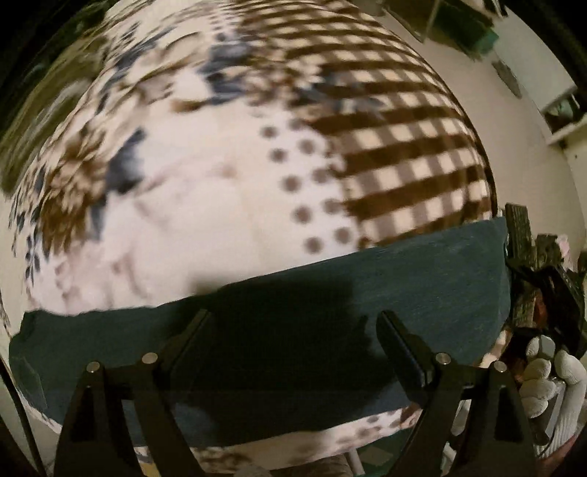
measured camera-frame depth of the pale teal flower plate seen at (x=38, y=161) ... can't see any pale teal flower plate
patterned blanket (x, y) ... (x=228, y=191)
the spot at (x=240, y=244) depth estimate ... 128 mm
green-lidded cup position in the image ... not in this picture
